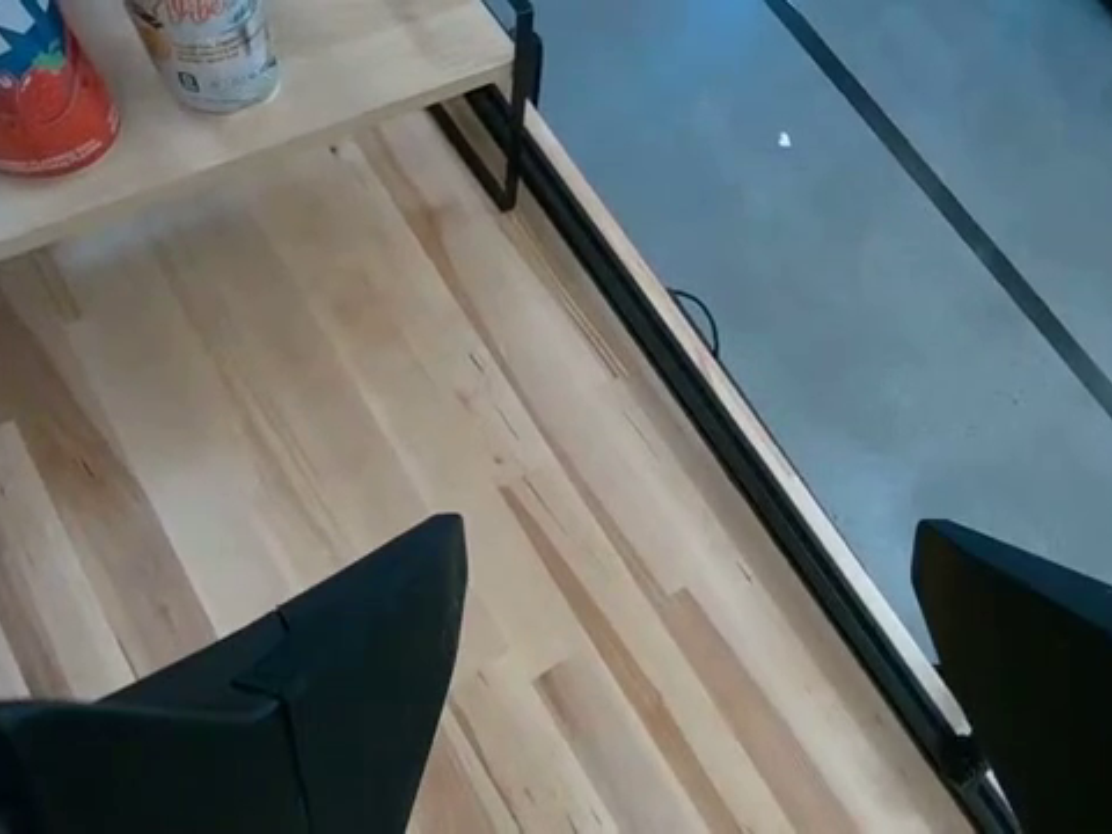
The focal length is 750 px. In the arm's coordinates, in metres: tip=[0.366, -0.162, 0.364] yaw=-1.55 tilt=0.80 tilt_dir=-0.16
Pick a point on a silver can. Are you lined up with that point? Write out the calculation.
Silver can: pixel (202, 35)
Going straight down, the gripper lands at: (539, 703)
Offset right in the image ≈ -0.180 m
Offset up in the image ≈ 0.265 m
Image right, in the arm's axes = (cos(yaw), sin(yaw)) = (cos(-1.55), sin(-1.55)) = (0.021, -1.000)
Image up, in the arm's axes = (-sin(yaw), cos(yaw)) = (1.000, 0.021)
Move = offset right × image right + offset up × image up = -0.180 × (0.021, -1.000) + 0.265 × (1.000, 0.021) = (0.261, 0.186) m
Goal = tip + move = (0.366, -0.162) + (0.261, 0.186) = (0.627, 0.024) m
Length of the move = √(0.261² + 0.186²) = 0.320 m
Lined up (within 0.02 m)? 0.320 ≥ 0.02, so no
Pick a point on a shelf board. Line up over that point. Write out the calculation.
Shelf board: pixel (378, 56)
Going straight down, the gripper lands at: (539, 703)
Offset right in the image ≈ -0.116 m
Offset up in the image ≈ 0.321 m
Image right, in the arm's axes = (cos(yaw), sin(yaw)) = (cos(-1.55), sin(-1.55)) = (0.021, -1.000)
Image up, in the arm's axes = (-sin(yaw), cos(yaw)) = (1.000, 0.021)
Move = offset right × image right + offset up × image up = -0.116 × (0.021, -1.000) + 0.321 × (1.000, 0.021) = (0.319, 0.123) m
Goal = tip + move = (0.366, -0.162) + (0.319, 0.123) = (0.685, -0.039) m
Length of the move = √(0.319² + 0.123²) = 0.342 m
Lined up already (within 0.02 m)? 0.342 ≥ 0.02, so no
